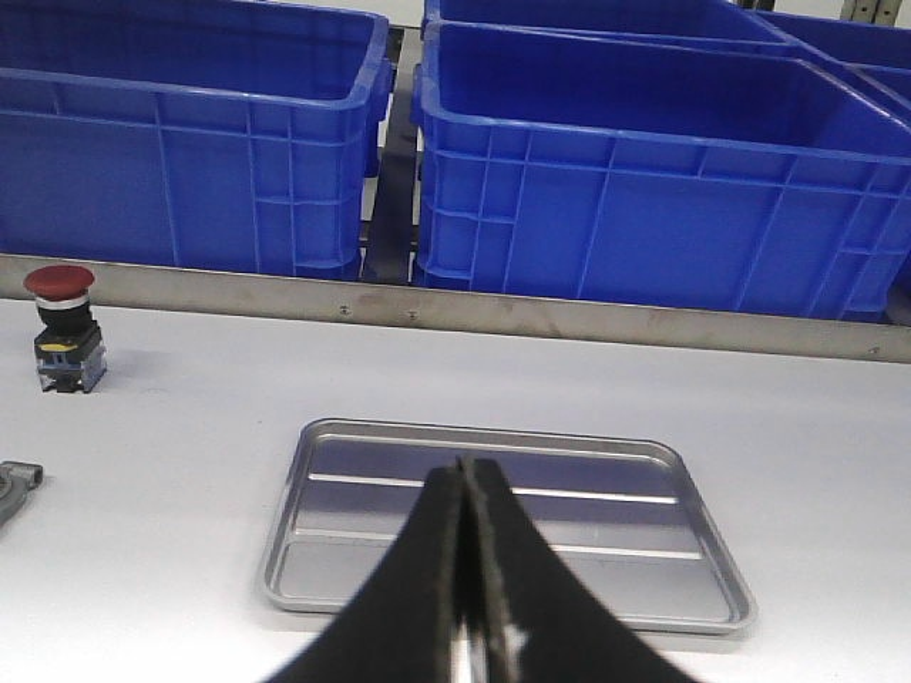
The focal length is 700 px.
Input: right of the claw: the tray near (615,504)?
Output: yes
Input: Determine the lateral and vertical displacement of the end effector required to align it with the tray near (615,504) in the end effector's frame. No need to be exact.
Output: 4 in right, 7 in down
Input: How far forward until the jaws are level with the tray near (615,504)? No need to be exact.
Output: 10 in
